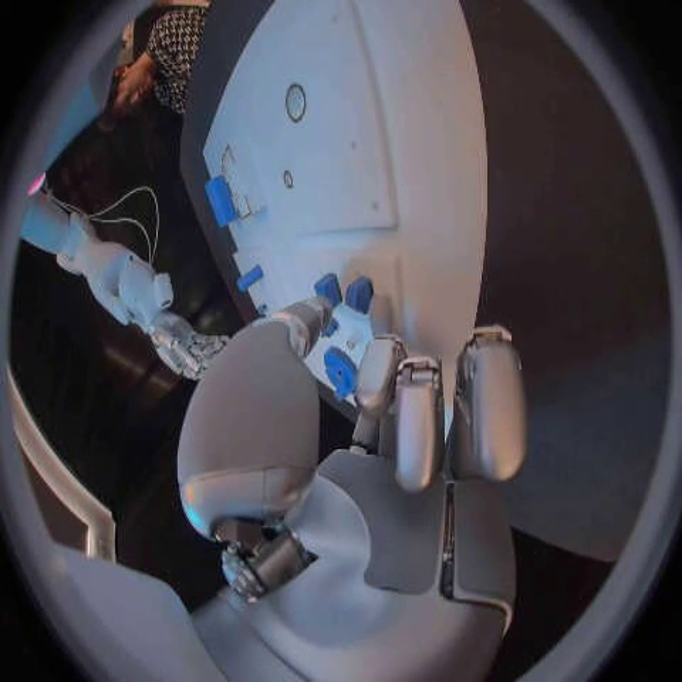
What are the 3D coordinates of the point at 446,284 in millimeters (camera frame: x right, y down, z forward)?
(63, -27, 106)

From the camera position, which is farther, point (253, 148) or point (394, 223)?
point (253, 148)

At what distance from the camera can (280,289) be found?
25.1 centimetres

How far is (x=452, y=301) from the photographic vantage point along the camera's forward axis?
0.11m

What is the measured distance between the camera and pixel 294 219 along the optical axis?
156mm

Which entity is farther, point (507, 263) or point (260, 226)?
point (260, 226)

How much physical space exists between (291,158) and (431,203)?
0.11 m

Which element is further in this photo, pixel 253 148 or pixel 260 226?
pixel 260 226

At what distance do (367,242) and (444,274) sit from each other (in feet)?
0.18

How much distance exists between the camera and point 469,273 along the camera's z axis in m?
0.09

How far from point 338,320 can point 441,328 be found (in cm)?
11.0

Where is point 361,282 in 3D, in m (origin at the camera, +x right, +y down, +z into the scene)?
(0.012, -0.034, 0.136)

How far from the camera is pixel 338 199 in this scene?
115 mm

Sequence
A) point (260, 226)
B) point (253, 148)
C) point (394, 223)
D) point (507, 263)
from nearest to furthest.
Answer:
point (507, 263) < point (394, 223) < point (253, 148) < point (260, 226)

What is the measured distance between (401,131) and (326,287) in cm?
10.6

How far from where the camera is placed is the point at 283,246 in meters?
0.20

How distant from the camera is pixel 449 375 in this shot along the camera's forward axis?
0.456 ft

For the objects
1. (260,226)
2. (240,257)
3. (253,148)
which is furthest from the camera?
(240,257)

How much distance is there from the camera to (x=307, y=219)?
0.14 m

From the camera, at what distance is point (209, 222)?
1.257ft

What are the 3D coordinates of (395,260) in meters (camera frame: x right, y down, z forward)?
(0.034, -0.042, 0.119)

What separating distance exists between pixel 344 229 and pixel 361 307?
0.158 feet

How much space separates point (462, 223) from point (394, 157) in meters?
0.05
